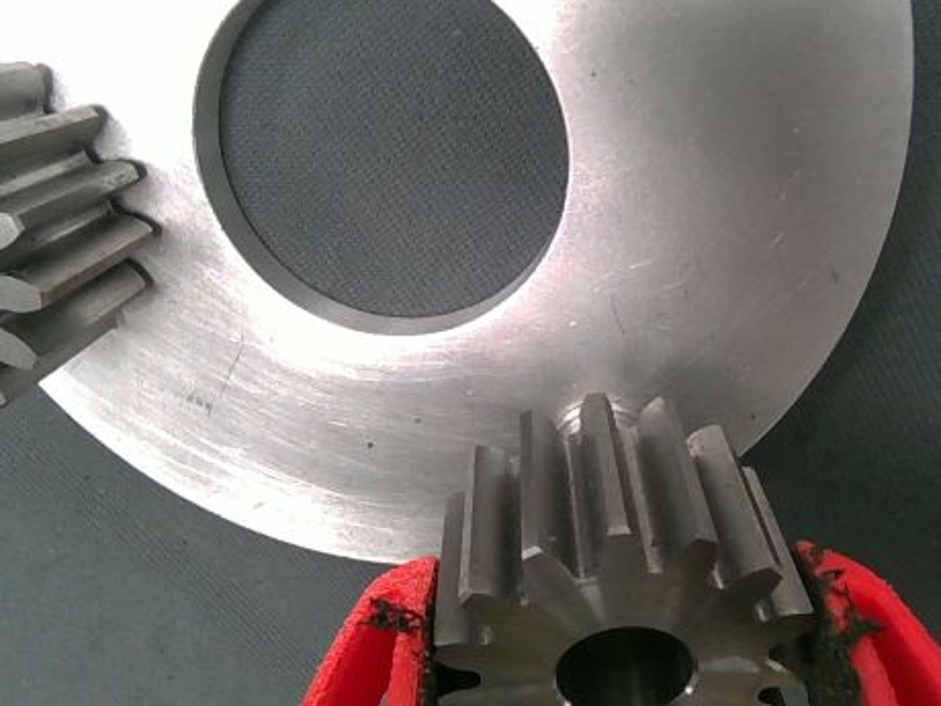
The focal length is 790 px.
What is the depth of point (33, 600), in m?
0.157
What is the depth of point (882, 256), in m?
0.114
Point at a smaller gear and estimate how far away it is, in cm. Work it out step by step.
Location: (620, 647)
Edges: (438, 591), (804, 591)
Apparent span = 804 - 438 = 366 px
True span ≈ 3.9 cm
Distance from the camera = focal length * true span / apparent span = 790 * 3.9 / 366 = 8.4 cm
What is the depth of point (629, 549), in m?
0.077
